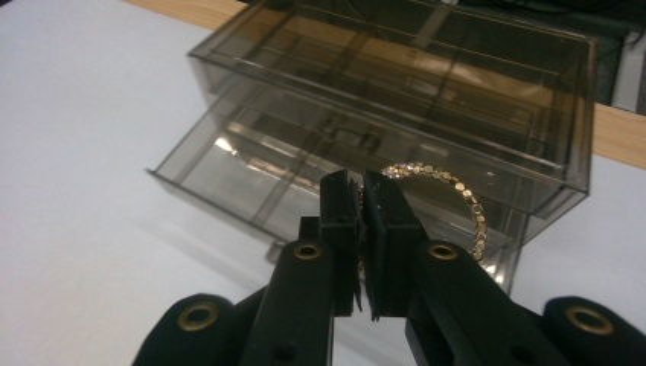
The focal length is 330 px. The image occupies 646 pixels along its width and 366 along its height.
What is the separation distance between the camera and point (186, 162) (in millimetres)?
242

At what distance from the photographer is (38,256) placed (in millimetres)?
250

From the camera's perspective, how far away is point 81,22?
423mm

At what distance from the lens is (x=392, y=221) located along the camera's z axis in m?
0.076

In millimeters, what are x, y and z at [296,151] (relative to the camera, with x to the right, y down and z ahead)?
(-19, -23, 245)

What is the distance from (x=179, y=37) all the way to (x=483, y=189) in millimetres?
385

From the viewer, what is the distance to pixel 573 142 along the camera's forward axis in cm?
16.6

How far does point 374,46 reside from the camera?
277 millimetres

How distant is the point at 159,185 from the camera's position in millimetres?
283

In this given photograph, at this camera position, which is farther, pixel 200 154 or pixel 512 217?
pixel 200 154

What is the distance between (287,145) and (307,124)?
0.036m

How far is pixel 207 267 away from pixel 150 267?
43 millimetres

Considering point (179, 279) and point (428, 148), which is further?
point (179, 279)

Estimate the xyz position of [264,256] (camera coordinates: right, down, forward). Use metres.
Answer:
(-0.043, 0.055, 0.246)

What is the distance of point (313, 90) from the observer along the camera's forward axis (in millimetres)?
195

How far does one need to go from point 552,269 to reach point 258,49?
27.3cm

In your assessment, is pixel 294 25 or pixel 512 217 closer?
pixel 512 217
